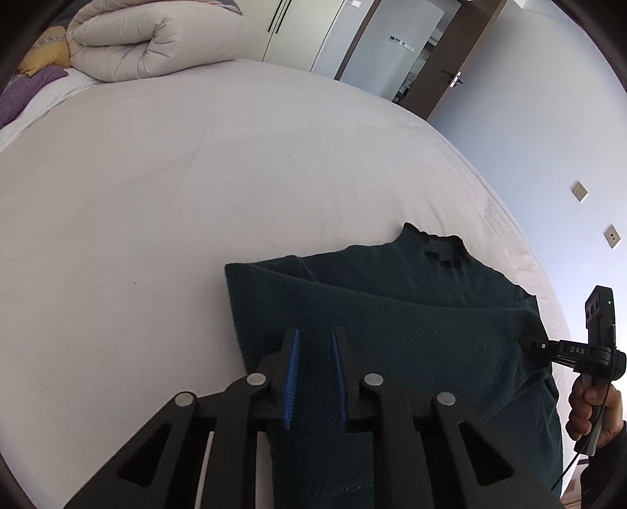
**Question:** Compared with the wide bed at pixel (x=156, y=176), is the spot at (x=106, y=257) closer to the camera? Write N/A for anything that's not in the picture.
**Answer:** yes

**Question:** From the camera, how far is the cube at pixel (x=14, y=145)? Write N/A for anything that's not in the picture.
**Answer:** N/A

